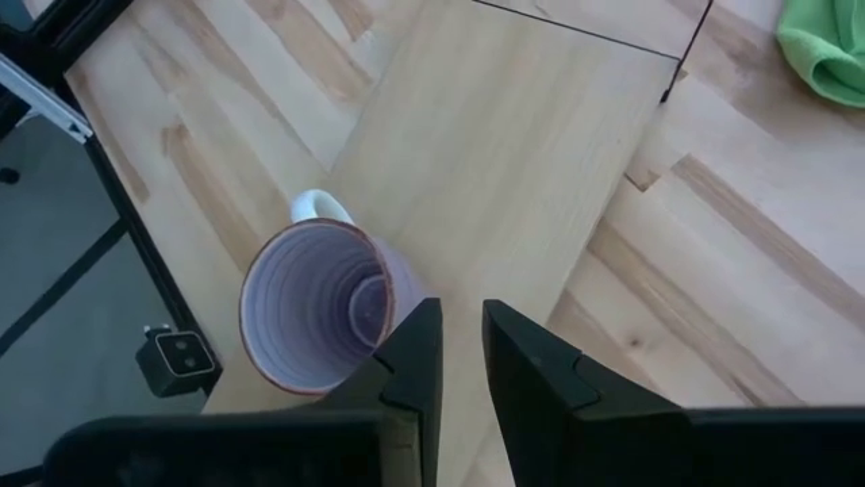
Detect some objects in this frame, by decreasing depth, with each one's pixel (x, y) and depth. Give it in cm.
- wooden board: [493, 144]; 31.4 cm
- white ceramic mug: [323, 294]; 28.2 cm

